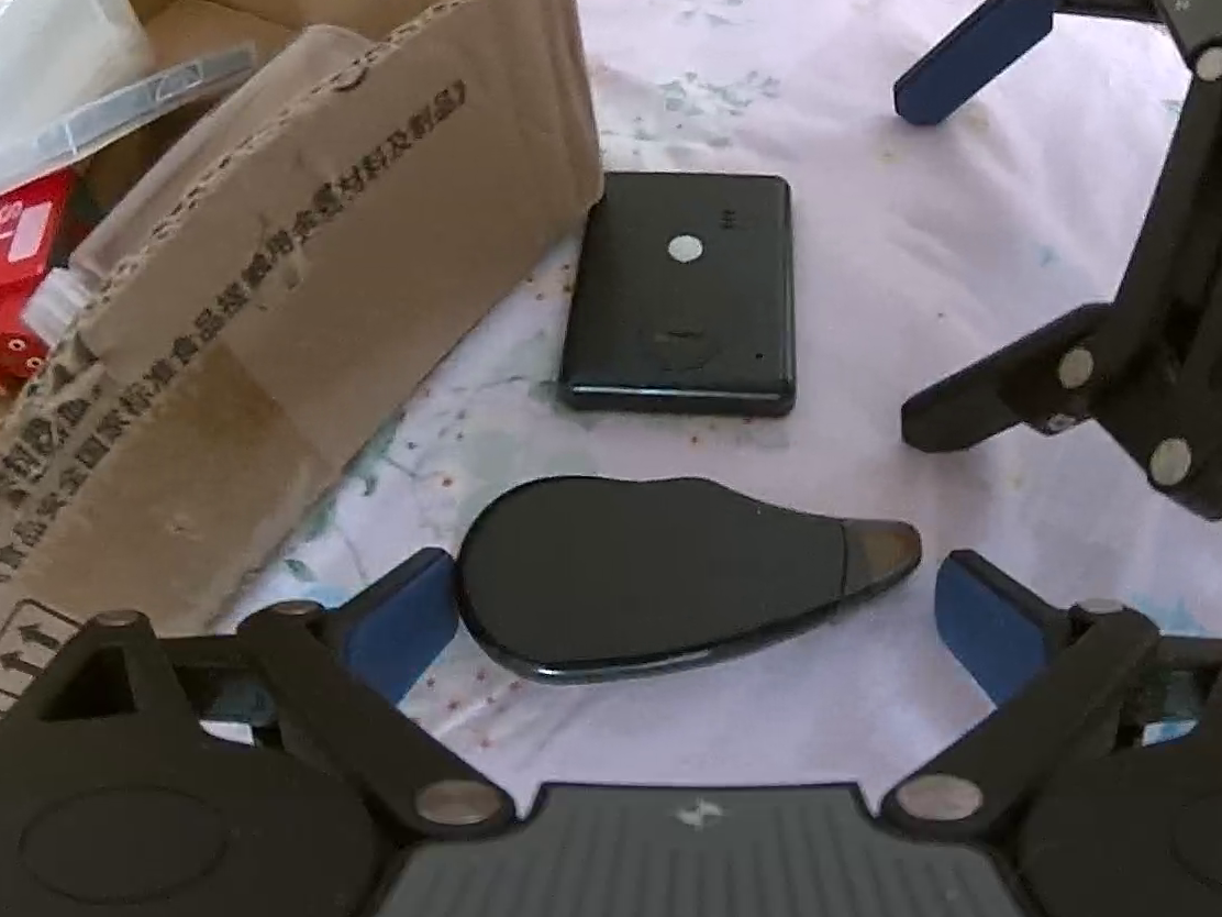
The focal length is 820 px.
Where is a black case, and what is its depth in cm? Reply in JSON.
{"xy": [662, 334], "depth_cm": 17.4}
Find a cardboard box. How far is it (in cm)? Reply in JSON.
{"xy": [228, 368], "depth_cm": 11.8}
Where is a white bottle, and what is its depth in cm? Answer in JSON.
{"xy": [57, 36], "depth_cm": 16.9}
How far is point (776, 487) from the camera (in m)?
0.164
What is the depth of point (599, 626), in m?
0.132
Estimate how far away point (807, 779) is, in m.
0.130
